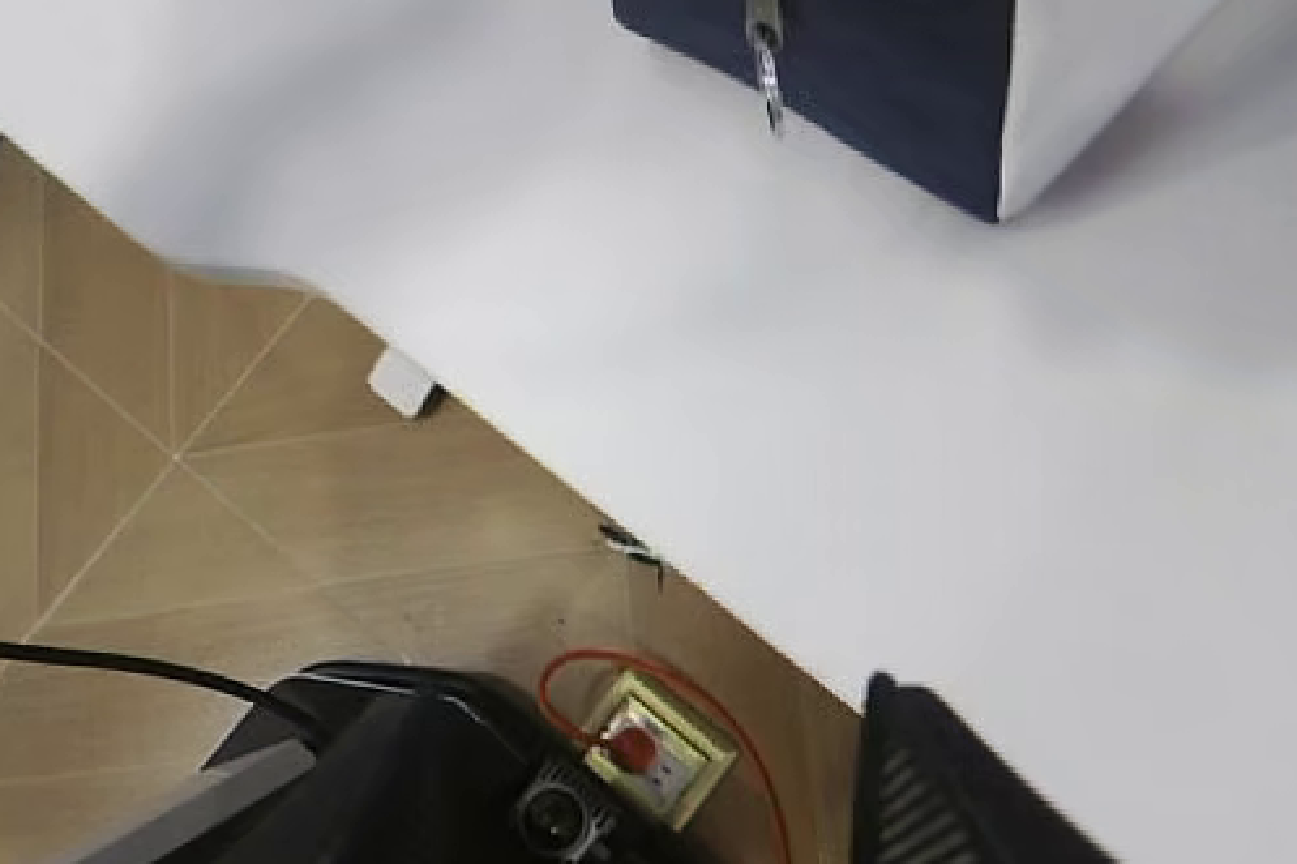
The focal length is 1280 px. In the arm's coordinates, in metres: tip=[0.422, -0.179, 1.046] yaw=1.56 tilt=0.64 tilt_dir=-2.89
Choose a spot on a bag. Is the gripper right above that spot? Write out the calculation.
Bag: pixel (966, 53)
Spot straight below the gripper: (791, 750)
Gap right in the image ≈ 0.050 m
Gap up in the image ≈ 0.162 m
Image right, in the arm's axes = (cos(yaw), sin(yaw)) = (cos(1.56), sin(1.56)) = (0.011, 1.000)
Image up, in the arm's axes = (-sin(yaw), cos(yaw)) = (-1.000, 0.011)
Move = gap right · image right + gap up · image up = 0.050 · (0.011, 1.000) + 0.162 · (-1.000, 0.011) = (-0.161, 0.052) m
Target = tip + move = (0.422, -0.179) + (-0.161, 0.052) = (0.261, -0.127) m
Distance to move = √((-0.161)² + 0.052²) = 0.169 m
Lined up (within 0.02 m)? 0.169 ≥ 0.02, so no
